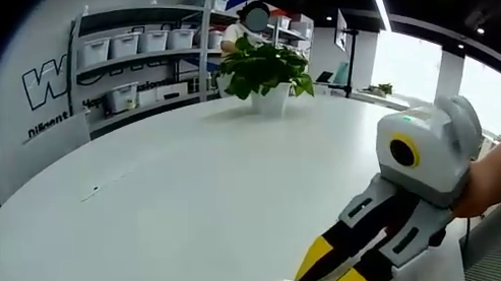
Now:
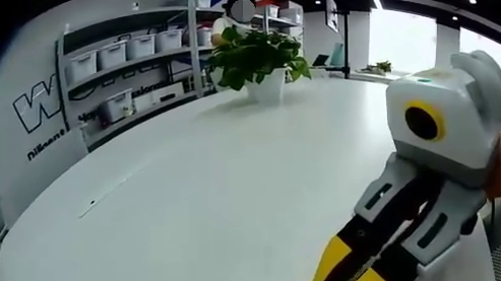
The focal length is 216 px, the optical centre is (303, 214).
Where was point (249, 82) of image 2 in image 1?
[255, 93]
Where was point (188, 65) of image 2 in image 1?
[195, 66]
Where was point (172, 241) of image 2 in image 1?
[176, 229]
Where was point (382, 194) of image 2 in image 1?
[363, 206]
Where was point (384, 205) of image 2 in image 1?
[364, 215]
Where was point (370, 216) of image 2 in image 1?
[351, 223]
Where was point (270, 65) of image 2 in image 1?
[277, 79]
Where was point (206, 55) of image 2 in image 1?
[214, 58]
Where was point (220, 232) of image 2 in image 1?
[221, 225]
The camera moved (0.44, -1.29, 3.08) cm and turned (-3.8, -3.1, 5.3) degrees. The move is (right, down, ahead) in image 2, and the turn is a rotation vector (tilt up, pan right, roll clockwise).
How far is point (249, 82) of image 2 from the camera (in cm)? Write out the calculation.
Match in image 1: (255, 93)
Lens distortion: too large to triangulate
Estimated depth ≈ 63.3 cm
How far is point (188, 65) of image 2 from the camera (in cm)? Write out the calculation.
Match in image 1: (195, 66)
Lens distortion: too large to triangulate
Estimated depth ≈ 202.2 cm
